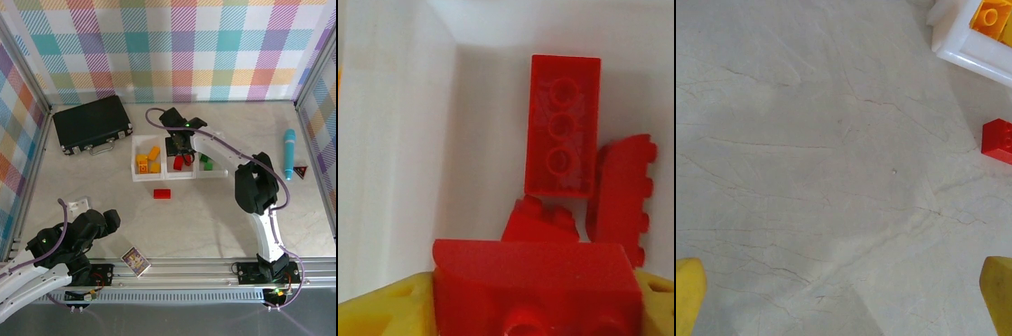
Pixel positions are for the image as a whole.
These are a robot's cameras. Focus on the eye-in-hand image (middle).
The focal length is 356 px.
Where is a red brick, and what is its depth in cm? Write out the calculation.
Location: (533, 271)
Edge pixels: (434, 306), (641, 306)
Span in the image = 641 - 434 = 207 px
Actual span ≈ 4.4 cm
Depth = focal length × actual span / span in the image = 356 × 4.4 / 207 = 7.6 cm
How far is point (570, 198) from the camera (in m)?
0.17
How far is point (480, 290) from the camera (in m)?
0.07
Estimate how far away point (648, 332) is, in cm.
7.0
